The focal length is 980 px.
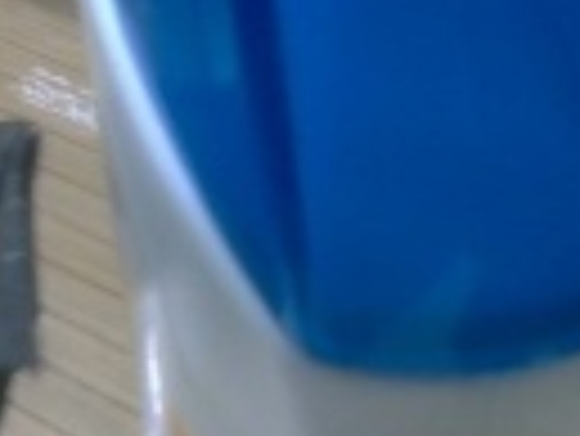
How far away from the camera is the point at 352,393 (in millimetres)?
41

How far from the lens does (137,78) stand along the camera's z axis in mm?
48

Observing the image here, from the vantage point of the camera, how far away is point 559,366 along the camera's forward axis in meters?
0.042

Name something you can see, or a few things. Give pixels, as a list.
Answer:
- blue-and-white bottle [424,38]

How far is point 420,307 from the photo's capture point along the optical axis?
3.8 centimetres

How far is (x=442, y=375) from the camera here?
41 mm

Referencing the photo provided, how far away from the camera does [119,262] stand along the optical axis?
0.211 meters
